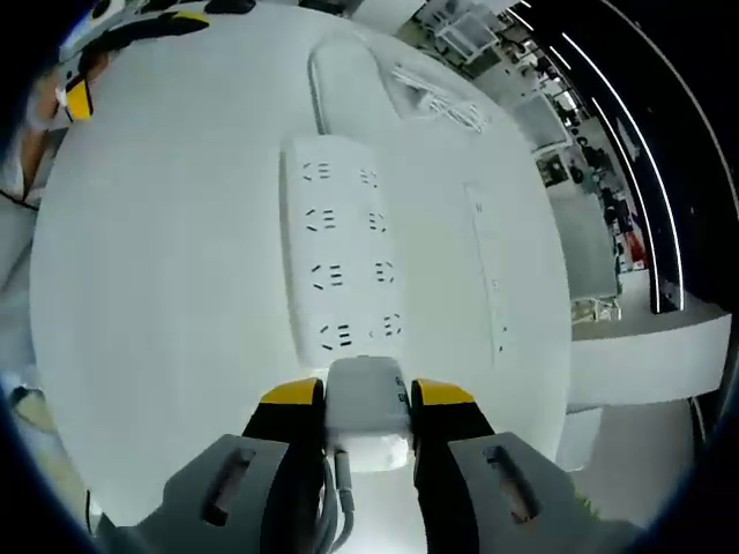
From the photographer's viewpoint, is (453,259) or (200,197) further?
(453,259)

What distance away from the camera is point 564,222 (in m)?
0.815

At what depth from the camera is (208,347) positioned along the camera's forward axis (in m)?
0.148

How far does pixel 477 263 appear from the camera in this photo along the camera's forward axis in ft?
1.072

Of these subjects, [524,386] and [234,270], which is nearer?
[234,270]

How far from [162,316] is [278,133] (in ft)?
0.644

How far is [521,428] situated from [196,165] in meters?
0.668

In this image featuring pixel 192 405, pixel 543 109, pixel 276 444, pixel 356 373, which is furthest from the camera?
pixel 543 109

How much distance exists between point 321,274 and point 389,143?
7.98 inches

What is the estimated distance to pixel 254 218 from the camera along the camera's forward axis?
18.1 centimetres

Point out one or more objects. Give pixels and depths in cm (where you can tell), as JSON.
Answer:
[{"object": "counter", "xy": [150, 289]}, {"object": "white charger", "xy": [367, 410], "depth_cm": 8.1}, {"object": "power strip", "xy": [343, 266], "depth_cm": 18.2}]

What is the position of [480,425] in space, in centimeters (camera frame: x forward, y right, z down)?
(6.7, 3.9, 5.2)

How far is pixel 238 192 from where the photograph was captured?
17.6cm

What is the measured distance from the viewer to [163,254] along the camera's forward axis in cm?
13.8

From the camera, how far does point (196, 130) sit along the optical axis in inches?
6.18

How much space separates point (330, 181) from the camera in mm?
188

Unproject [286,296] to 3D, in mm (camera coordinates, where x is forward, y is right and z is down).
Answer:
(187, -64, 15)

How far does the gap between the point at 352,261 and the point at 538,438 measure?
27.57 inches
